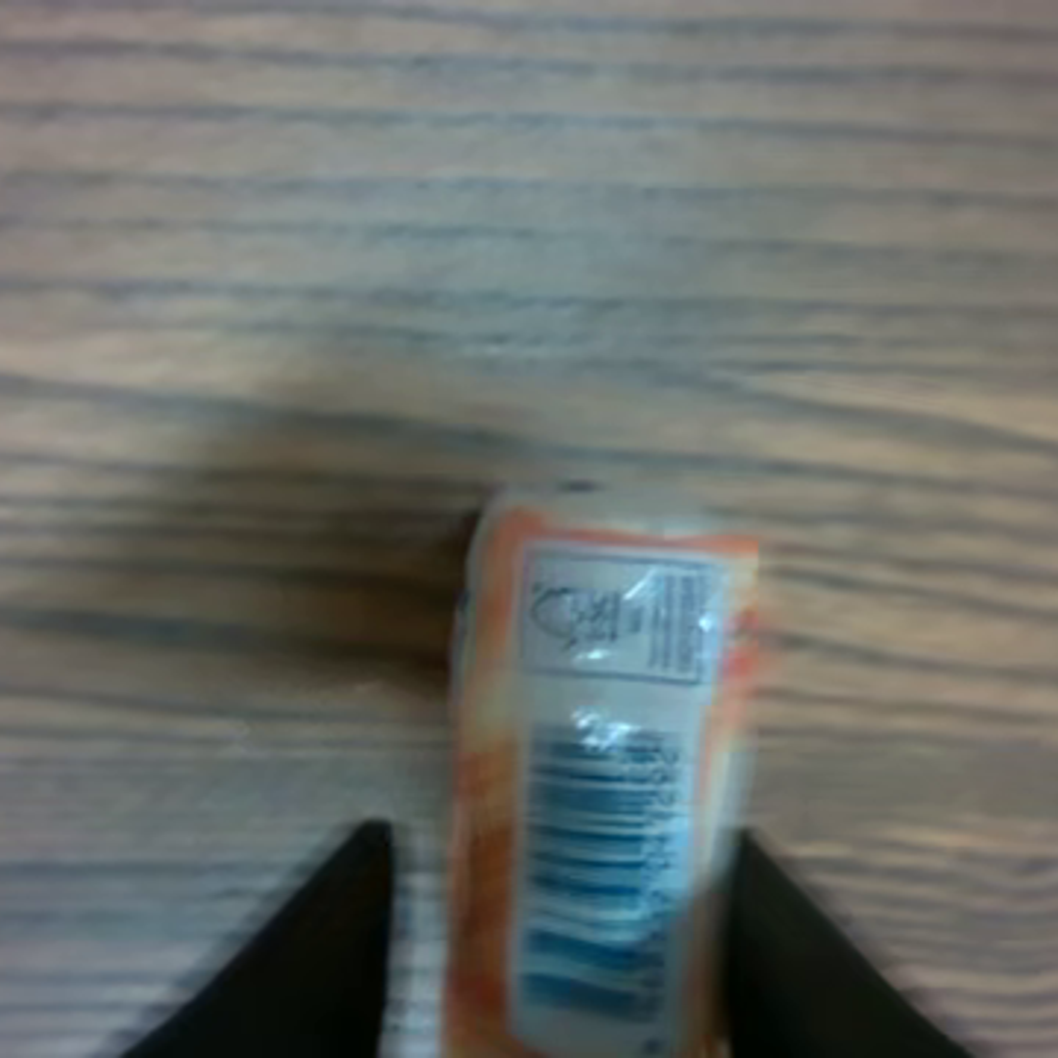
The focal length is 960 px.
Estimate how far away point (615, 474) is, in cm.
13.6
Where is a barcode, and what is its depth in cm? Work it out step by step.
Location: (606, 827)
Edges: (524, 869), (676, 879)
Size in pixels = √((676 − 524)² + (879 − 869)²) = 152 px
Actual size ≈ 1.2 cm
Distance = focal length × actual size / size in pixels = 960 × 1.2 / 152 = 7.6 cm
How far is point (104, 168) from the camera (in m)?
0.12
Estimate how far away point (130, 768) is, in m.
0.13
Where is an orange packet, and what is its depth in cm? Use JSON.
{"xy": [606, 606], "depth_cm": 7.9}
